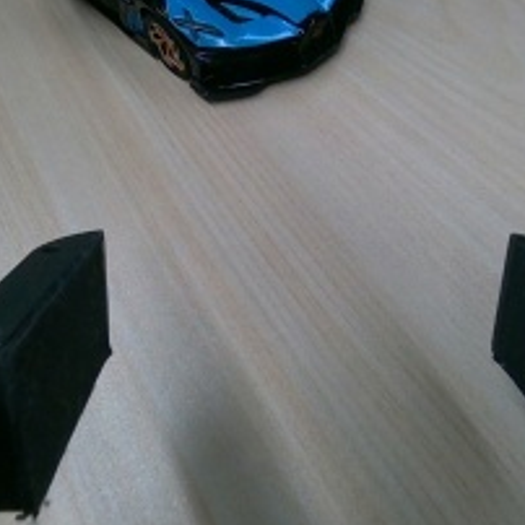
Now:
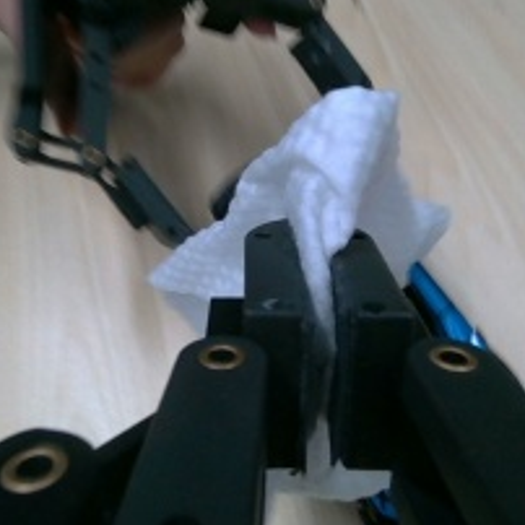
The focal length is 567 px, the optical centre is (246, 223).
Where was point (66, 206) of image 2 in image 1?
out of view
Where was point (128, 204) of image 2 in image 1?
moved
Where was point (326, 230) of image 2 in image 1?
out of view
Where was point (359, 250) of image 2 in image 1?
on the gripper
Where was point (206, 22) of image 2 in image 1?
out of view
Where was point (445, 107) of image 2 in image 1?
out of view
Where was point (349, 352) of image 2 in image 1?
on the gripper
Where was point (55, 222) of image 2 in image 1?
out of view
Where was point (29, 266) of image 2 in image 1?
out of view
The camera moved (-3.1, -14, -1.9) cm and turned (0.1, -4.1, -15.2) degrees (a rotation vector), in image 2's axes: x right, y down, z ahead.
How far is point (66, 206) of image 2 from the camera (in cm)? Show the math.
Same point in image 1: out of view, so can't triangulate
Depth by eye ≈ 27.1 cm
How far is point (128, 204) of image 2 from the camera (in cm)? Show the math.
Same point in image 1: it moved, so can't triangulate
Depth by eye ≈ 19.2 cm
